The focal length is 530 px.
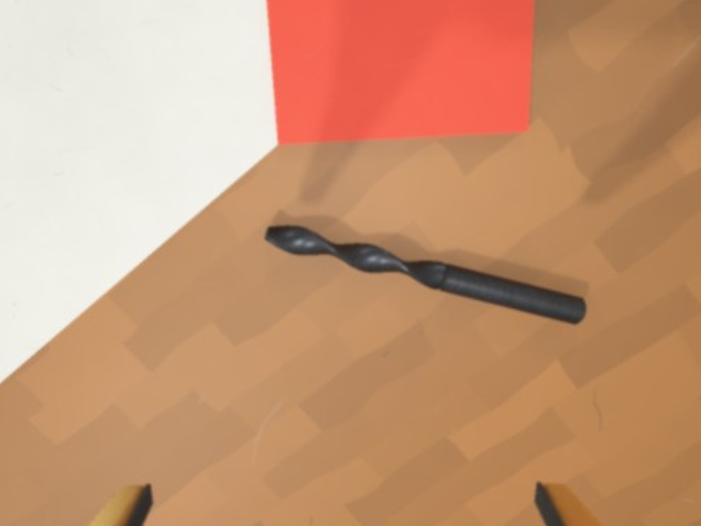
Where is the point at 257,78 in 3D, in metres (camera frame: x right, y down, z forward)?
(-0.032, -0.063, 0.178)

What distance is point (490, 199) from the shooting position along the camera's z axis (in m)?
0.190

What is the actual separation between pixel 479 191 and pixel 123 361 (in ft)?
0.496

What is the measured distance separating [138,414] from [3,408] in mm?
55

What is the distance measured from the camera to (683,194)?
0.623 feet

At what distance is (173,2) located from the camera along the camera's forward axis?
171 millimetres

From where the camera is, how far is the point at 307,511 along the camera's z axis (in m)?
0.225

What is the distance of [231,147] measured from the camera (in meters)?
0.184

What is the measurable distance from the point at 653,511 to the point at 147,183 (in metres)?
0.244

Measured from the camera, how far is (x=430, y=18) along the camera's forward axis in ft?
0.558

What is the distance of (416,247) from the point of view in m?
0.194

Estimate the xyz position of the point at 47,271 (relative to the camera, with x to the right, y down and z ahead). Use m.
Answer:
(-0.115, 0.003, 0.196)

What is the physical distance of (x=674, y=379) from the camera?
8.26 inches

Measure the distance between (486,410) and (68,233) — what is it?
175 mm

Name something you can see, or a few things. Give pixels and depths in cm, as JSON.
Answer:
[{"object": "tile", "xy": [398, 32], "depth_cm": 17.1}]
